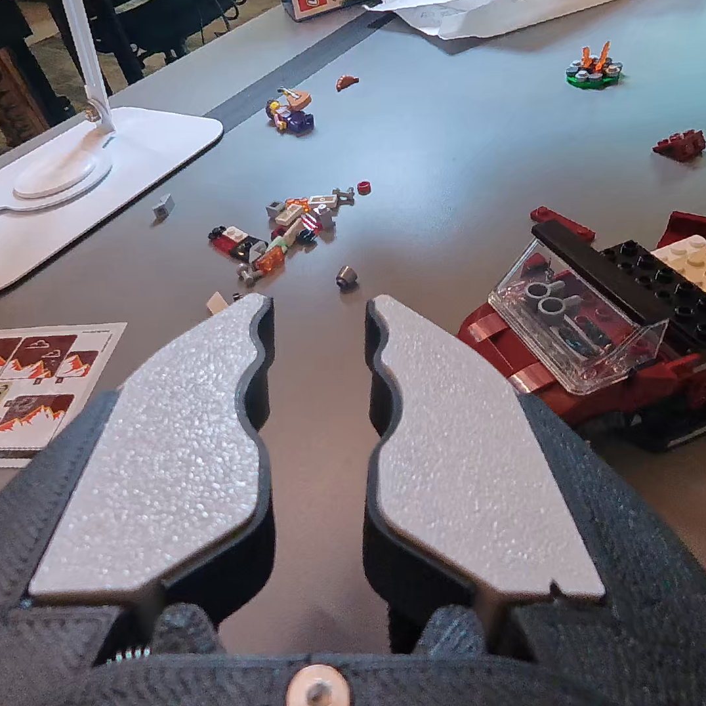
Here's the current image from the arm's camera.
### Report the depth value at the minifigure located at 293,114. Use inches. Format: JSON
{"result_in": 15.0}

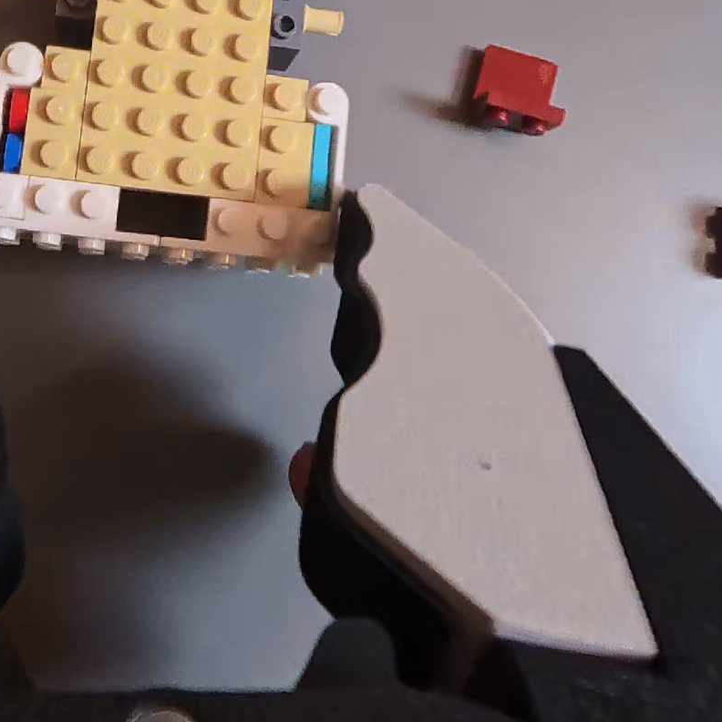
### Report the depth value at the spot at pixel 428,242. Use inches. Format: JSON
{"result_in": 4.5}

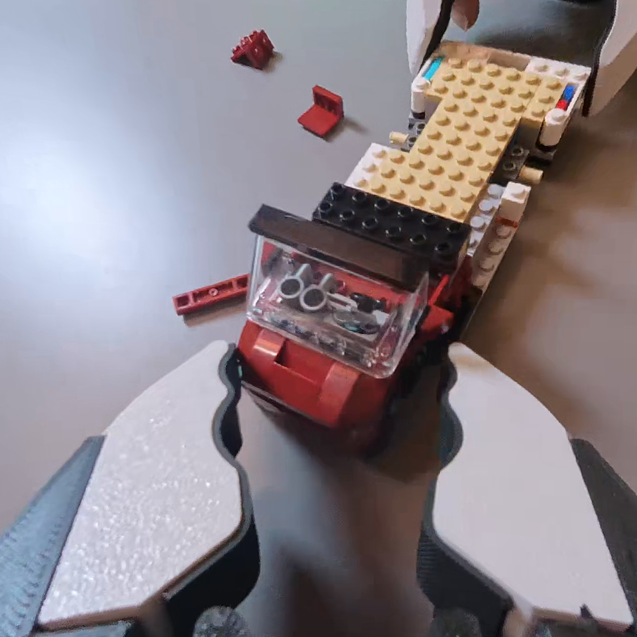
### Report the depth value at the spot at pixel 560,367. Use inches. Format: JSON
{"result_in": 6.3}

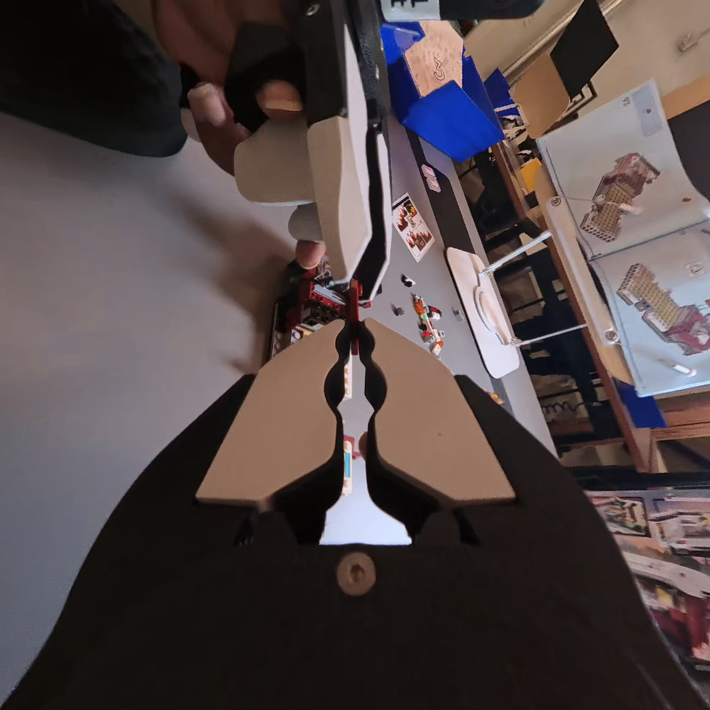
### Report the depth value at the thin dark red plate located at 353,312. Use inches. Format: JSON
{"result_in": 5.3}

